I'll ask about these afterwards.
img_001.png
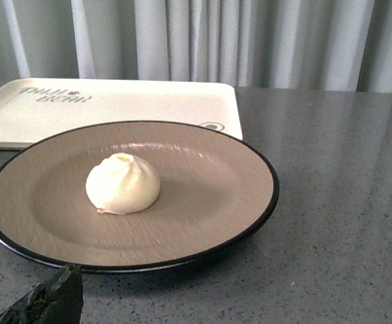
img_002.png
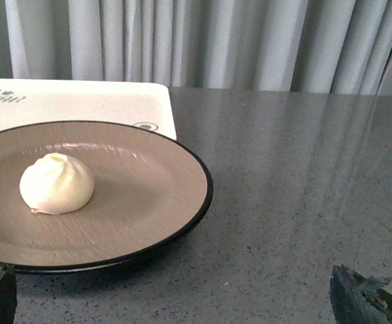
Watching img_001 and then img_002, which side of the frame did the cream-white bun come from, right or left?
right

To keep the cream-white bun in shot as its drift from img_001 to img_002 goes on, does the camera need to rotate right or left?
left

